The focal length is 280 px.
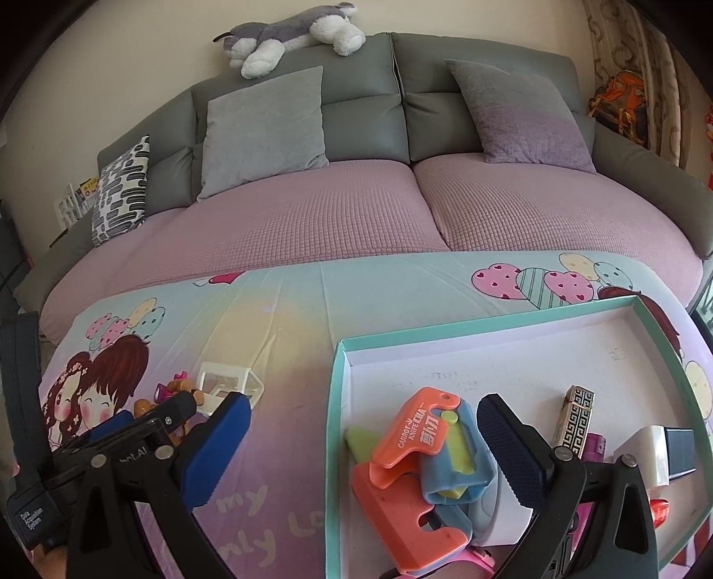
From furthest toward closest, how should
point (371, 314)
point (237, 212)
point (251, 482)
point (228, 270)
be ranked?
point (237, 212) > point (228, 270) > point (371, 314) > point (251, 482)

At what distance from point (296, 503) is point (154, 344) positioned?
24.6 cm

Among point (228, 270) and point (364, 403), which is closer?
point (364, 403)

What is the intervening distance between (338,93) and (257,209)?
0.548 meters

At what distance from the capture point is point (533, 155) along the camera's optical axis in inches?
20.94

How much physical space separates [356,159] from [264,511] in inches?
33.05

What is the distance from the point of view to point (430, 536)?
0.292 ft

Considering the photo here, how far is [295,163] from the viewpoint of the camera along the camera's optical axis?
629 mm

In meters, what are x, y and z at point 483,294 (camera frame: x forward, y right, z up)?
(0.241, 0.115, 0.020)

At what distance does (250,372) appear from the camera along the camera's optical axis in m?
0.189

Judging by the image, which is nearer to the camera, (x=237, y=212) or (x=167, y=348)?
(x=167, y=348)

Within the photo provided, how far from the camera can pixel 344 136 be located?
68.6 centimetres

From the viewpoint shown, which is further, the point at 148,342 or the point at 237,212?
the point at 237,212

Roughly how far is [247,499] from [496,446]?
6.26 inches

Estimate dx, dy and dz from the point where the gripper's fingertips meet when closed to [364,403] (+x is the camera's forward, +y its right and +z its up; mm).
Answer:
(53, 1, -24)

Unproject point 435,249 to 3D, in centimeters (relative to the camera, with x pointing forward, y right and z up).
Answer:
(36.8, 10.4, 9.2)

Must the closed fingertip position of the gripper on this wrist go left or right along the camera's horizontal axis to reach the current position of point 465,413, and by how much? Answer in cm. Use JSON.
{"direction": "right", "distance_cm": 5.8}

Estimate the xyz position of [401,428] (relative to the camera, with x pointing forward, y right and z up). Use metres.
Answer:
(0.130, 0.020, -0.058)

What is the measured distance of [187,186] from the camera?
0.805 meters

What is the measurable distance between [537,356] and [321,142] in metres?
0.727

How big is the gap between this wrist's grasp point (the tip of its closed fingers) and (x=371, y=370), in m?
0.071

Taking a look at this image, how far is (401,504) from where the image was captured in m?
0.107

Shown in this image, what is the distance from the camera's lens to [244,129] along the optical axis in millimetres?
589

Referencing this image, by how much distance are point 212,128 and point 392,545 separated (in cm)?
97.2

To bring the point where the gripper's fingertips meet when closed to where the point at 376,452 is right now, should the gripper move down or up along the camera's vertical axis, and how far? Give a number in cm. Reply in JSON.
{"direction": "down", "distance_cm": 2.8}

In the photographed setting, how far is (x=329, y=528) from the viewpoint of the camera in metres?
0.107

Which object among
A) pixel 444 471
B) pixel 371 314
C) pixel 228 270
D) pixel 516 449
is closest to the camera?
pixel 516 449
